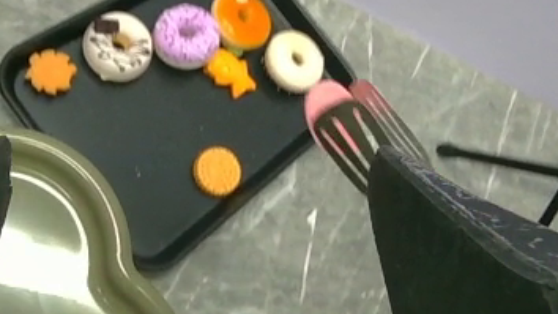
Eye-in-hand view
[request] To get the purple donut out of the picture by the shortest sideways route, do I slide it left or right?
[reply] left
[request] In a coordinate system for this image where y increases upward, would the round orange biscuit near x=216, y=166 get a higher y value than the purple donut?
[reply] no
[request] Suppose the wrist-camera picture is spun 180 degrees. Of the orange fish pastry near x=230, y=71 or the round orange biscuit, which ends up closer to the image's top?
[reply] the round orange biscuit
